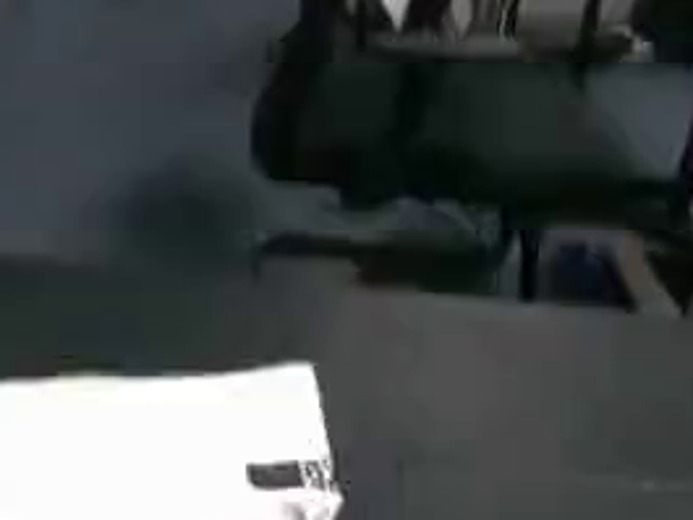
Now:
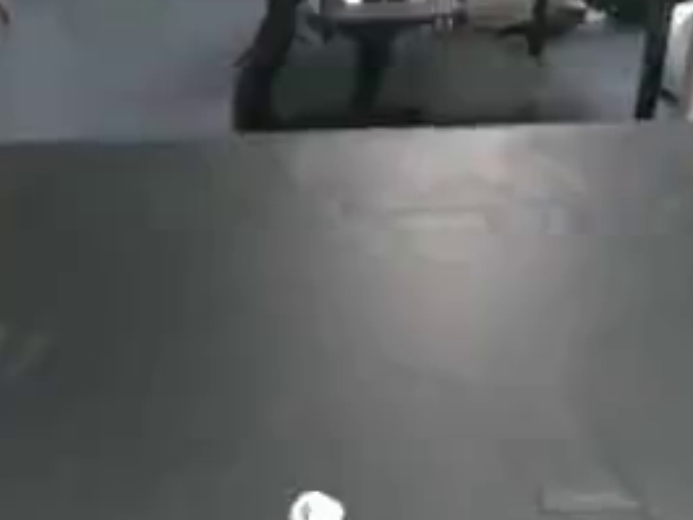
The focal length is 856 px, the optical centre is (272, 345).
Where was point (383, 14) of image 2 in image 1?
[427, 48]
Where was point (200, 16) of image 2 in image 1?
[229, 1]
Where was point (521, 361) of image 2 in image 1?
out of view
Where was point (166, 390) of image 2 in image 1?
out of view
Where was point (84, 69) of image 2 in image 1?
[103, 45]
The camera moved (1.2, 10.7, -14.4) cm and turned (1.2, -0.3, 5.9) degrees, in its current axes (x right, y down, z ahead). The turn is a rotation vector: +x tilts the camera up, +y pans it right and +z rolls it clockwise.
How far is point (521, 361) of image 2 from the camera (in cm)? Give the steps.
Match in image 1: out of view, so can't triangulate
Estimated depth ≈ 30.2 cm
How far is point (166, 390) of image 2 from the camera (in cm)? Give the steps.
Match in image 1: out of view, so can't triangulate
Estimated depth ≈ 30.1 cm
